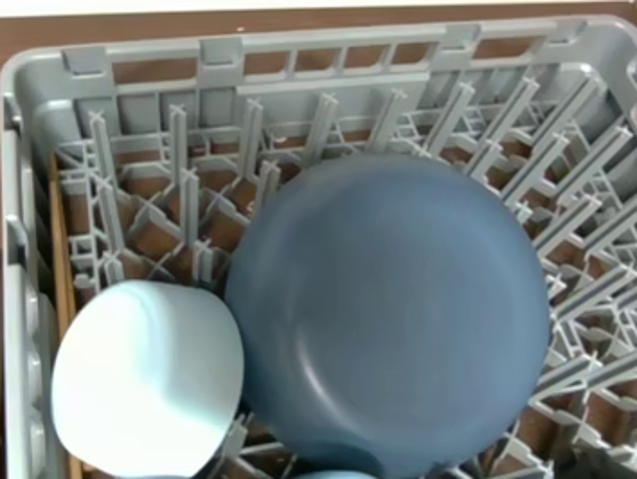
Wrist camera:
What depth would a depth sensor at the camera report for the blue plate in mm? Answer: 310 millimeters or so.
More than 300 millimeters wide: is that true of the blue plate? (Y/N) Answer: N
